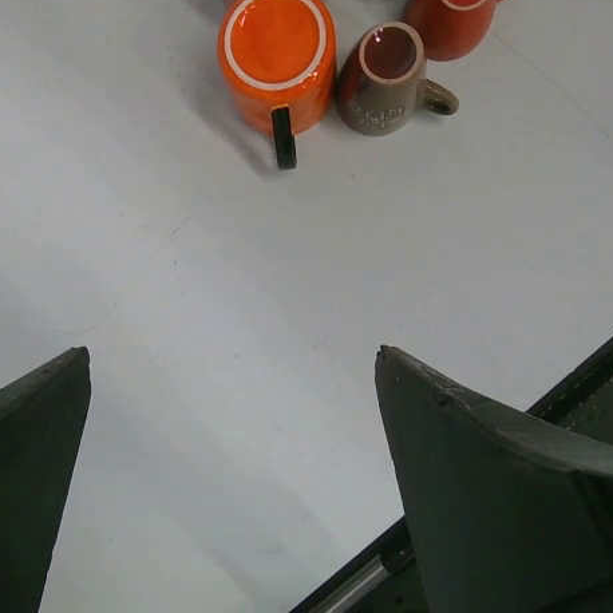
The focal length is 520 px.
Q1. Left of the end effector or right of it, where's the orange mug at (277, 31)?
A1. right

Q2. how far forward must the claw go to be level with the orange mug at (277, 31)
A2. Approx. 28.7 centimetres.

